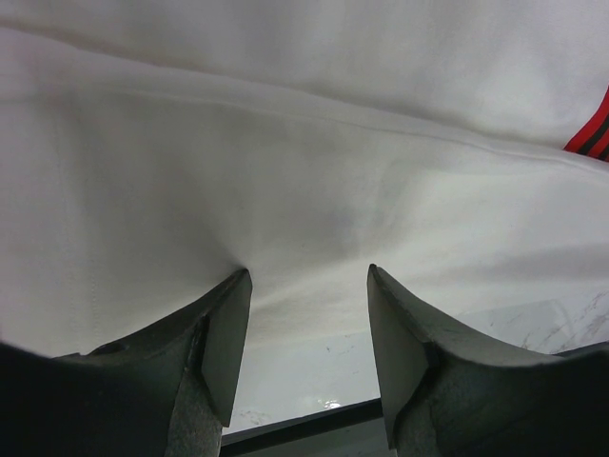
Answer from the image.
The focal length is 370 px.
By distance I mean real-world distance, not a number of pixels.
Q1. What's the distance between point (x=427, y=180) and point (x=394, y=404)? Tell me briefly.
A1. It comes to 9.0 cm.

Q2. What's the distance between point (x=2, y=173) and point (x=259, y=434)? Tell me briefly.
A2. It comes to 23.1 cm.

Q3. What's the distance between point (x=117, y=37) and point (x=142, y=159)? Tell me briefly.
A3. It comes to 3.2 cm.

